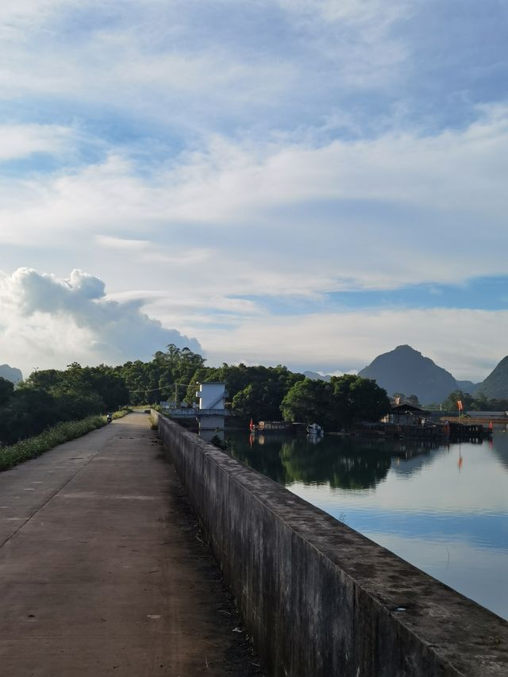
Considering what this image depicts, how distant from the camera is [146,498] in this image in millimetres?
13578

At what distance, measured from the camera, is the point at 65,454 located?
82.4 ft

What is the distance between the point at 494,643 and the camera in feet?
8.42

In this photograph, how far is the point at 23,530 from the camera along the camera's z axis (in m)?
9.97

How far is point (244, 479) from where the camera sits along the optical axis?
7.32 meters

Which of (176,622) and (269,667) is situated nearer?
(269,667)

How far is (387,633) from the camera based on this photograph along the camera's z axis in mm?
2824

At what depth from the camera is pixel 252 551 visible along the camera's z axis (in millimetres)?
5867

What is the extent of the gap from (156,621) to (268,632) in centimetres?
154

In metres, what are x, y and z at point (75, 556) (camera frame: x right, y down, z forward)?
(-2.12, 2.60, 8.41)

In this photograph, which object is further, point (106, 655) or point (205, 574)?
point (205, 574)

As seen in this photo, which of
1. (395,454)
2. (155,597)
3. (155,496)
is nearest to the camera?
(155,597)

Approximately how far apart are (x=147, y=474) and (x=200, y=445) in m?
6.50

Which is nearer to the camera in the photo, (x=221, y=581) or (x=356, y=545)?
(x=356, y=545)

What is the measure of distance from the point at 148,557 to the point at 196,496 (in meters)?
3.17

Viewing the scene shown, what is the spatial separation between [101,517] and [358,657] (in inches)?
347

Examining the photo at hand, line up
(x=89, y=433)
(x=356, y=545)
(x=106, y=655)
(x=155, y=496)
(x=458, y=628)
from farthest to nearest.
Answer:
(x=89, y=433) → (x=155, y=496) → (x=106, y=655) → (x=356, y=545) → (x=458, y=628)

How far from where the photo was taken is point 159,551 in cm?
890

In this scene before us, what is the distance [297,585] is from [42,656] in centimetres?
223

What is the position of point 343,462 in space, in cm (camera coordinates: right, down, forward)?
(835, 1158, 6612)

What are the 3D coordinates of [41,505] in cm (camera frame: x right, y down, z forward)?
(-371, 293, 1237)

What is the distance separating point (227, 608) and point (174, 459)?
13833 mm

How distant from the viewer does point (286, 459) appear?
6675 cm
